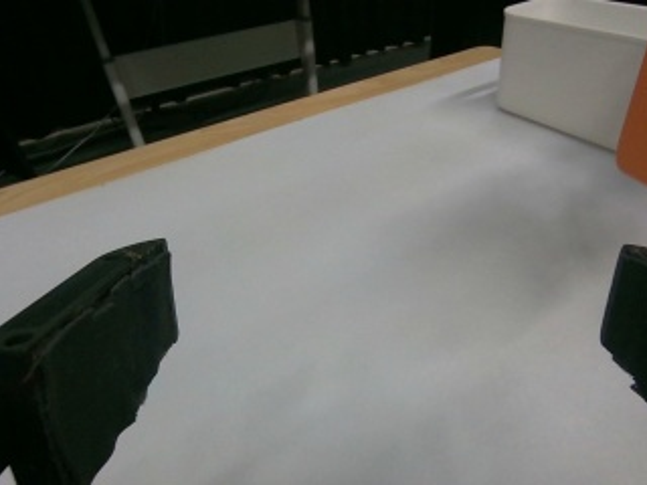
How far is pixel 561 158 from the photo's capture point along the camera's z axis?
37.0cm

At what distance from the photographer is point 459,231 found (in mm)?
305

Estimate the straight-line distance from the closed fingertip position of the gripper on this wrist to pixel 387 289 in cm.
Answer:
15.8

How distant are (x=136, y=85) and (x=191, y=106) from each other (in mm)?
529

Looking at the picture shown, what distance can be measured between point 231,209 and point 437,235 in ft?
0.523

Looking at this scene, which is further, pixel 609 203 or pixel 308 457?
pixel 609 203

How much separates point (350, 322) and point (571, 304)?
0.129m

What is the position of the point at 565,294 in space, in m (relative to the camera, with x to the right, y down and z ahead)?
(0.145, 0.031, 0.253)

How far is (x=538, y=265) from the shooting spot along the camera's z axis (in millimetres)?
273

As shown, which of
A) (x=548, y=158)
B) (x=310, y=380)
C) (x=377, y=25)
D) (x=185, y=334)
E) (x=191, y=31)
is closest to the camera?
(x=310, y=380)

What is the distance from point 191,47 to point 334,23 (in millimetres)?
976

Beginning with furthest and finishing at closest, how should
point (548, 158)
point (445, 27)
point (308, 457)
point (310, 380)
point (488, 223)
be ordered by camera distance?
point (445, 27), point (548, 158), point (488, 223), point (310, 380), point (308, 457)

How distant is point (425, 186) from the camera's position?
0.351 m

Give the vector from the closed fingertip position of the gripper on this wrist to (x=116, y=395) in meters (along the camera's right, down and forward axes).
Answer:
(-0.049, 0.017, -0.040)

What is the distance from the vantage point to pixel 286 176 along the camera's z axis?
0.380 metres

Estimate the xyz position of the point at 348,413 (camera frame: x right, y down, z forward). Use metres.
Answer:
(0.012, 0.081, 0.208)

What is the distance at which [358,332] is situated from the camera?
245mm

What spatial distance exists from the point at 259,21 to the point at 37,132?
1.036 metres

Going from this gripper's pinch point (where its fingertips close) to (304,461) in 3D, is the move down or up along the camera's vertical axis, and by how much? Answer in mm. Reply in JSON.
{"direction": "down", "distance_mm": 89}

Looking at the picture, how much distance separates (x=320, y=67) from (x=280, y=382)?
8.021 ft

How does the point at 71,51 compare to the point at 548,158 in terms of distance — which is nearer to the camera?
the point at 548,158

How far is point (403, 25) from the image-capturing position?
2503 millimetres

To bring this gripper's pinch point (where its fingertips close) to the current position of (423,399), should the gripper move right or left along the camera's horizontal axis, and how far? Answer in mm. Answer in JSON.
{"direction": "right", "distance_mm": 33}

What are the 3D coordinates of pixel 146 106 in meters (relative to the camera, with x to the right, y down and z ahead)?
(-0.806, -0.625, 2.055)

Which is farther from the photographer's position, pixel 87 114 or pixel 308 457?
pixel 87 114

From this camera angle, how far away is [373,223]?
12.63 inches

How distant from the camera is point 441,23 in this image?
1.498 meters
